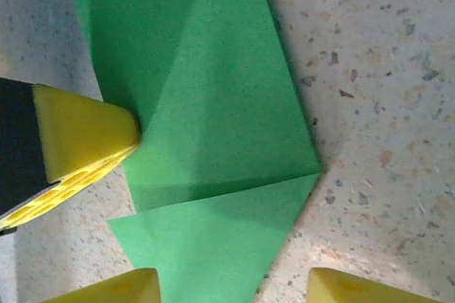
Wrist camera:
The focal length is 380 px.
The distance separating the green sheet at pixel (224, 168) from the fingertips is 4.7 cm.
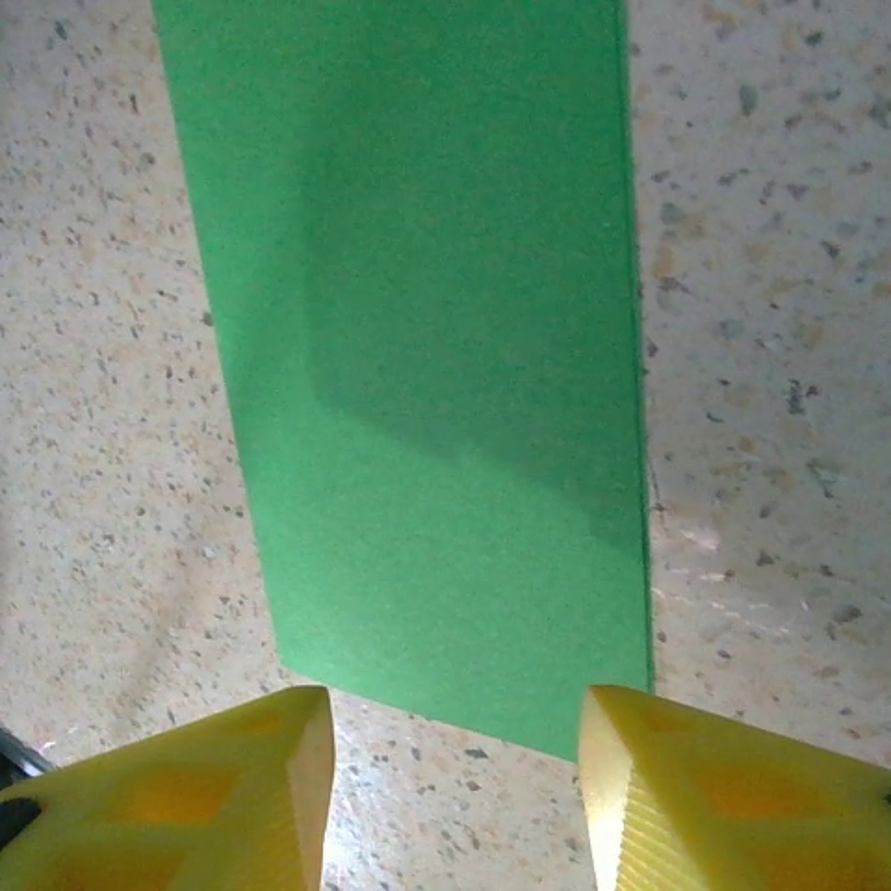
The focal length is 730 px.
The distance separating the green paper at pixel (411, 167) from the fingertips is 8.6 cm.
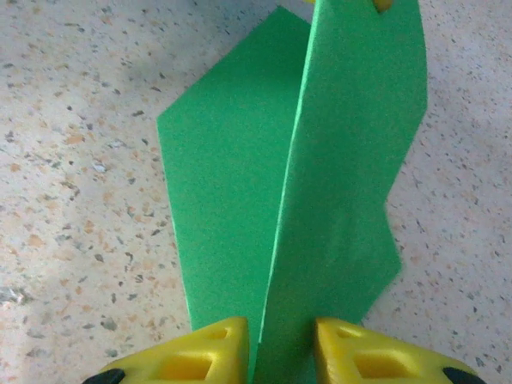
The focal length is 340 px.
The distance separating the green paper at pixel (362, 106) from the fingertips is 6.9 cm.
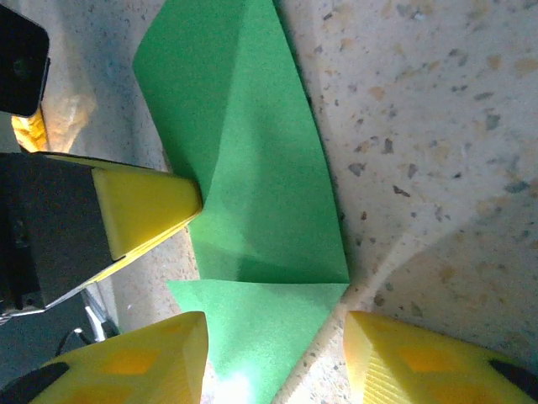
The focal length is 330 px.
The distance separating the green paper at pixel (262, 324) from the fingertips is 3.5 cm.
